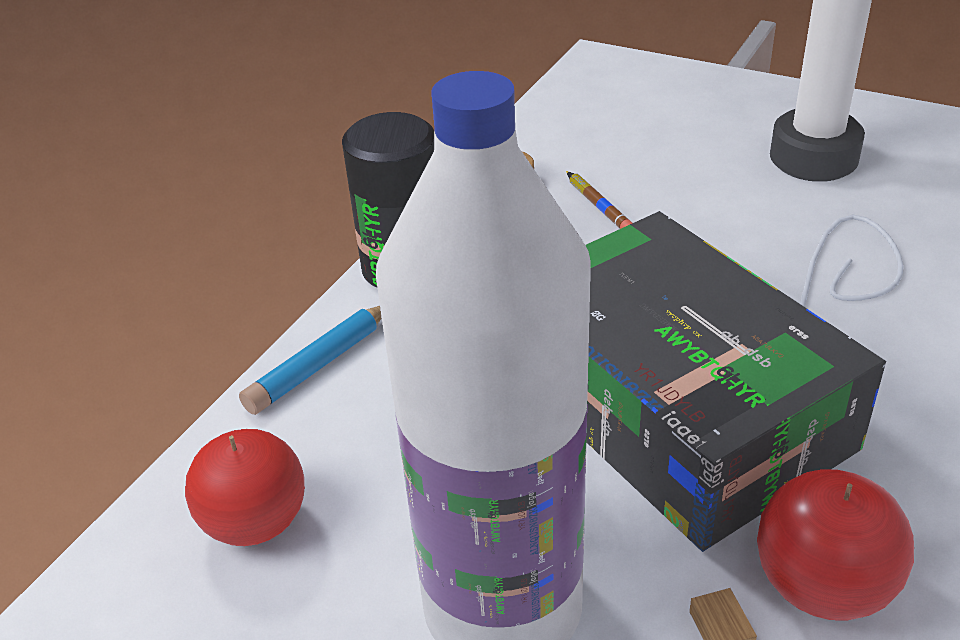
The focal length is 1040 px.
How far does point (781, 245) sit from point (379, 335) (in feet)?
1.056

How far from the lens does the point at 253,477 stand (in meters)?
0.577

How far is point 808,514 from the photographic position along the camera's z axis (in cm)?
52.5

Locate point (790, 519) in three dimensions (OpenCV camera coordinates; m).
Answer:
(0.158, 0.102, 0.530)

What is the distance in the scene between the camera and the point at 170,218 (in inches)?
87.35

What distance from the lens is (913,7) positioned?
2839 mm

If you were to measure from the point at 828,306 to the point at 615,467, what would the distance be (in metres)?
0.227

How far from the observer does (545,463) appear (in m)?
0.449

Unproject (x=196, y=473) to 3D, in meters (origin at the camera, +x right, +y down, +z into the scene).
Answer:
(-0.159, 0.086, 0.585)

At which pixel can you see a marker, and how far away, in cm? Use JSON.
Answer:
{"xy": [309, 360], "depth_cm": 71.2}

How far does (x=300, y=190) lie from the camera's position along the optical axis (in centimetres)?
227.9

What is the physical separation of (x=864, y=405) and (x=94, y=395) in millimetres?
1492

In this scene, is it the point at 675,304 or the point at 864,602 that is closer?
the point at 864,602

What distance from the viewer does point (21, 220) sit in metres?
2.241

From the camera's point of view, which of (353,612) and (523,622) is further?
(353,612)

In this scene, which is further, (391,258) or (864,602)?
(864,602)

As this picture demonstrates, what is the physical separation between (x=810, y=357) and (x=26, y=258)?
6.237ft

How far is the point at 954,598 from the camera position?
1.844 ft
